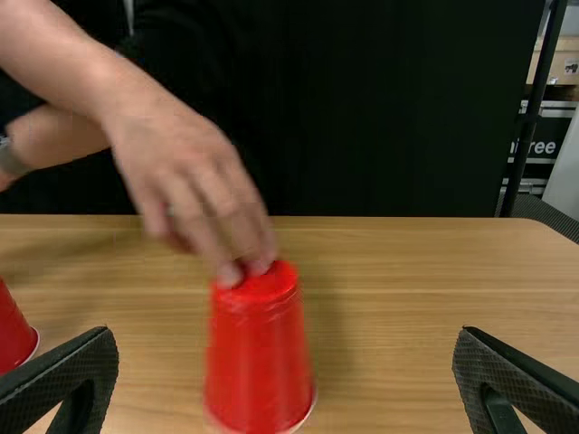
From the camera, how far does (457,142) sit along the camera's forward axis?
74.9 cm

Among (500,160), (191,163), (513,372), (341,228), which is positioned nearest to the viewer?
(513,372)

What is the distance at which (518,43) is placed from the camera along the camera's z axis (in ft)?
2.252

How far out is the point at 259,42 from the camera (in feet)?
2.131

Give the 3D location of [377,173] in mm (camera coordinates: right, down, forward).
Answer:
(207, -100, 773)

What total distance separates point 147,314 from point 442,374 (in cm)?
30.7

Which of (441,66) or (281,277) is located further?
(441,66)

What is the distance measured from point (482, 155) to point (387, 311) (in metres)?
0.540

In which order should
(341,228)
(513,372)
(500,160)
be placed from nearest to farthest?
1. (513,372)
2. (341,228)
3. (500,160)

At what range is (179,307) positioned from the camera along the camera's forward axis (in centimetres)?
40.1

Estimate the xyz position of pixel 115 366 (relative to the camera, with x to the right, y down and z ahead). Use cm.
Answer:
(-4.6, 4.1, 9.6)

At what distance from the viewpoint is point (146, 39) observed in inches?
21.73

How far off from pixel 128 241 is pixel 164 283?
15.0cm

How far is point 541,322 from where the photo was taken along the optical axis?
0.380 meters

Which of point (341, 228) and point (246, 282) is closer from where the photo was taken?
point (246, 282)

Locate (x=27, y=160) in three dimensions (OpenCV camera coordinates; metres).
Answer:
(-0.284, -0.065, 0.386)

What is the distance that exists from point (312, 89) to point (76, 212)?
535 mm

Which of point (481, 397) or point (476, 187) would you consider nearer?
point (481, 397)

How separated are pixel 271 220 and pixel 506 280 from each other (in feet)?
1.206

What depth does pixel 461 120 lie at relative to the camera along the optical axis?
2.406ft

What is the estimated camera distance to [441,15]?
0.662 metres

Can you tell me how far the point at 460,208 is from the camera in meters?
0.809

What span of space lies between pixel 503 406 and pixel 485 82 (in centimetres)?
79.2
